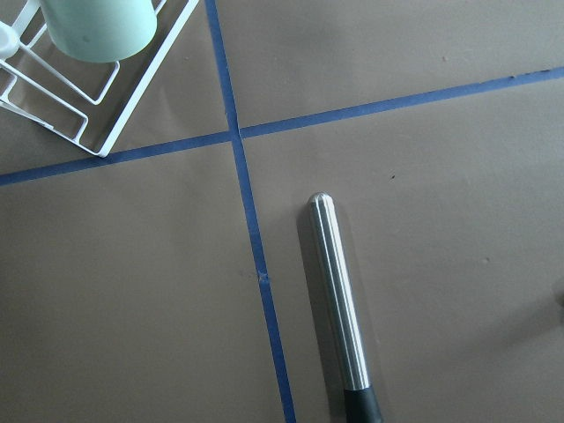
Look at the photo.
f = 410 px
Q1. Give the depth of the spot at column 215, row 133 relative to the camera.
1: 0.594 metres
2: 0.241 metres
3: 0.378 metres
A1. 3

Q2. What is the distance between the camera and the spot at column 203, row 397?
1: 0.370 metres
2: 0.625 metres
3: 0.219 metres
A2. 1

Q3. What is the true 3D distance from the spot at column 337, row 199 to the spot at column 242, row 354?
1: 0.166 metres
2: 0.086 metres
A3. 1

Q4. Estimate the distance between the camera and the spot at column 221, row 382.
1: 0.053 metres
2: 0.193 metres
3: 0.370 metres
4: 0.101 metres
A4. 3

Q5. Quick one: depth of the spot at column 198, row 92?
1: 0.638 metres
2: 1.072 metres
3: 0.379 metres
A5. 3

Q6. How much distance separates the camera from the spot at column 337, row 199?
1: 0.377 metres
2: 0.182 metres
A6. 1

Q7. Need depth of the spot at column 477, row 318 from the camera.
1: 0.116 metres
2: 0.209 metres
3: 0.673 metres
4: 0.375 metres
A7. 4

